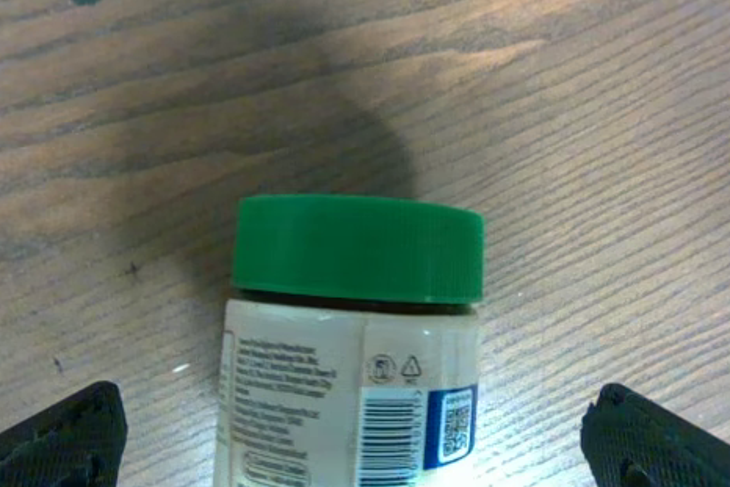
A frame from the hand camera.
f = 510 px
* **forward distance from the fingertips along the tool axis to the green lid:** 2.4 cm
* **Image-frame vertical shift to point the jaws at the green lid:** up
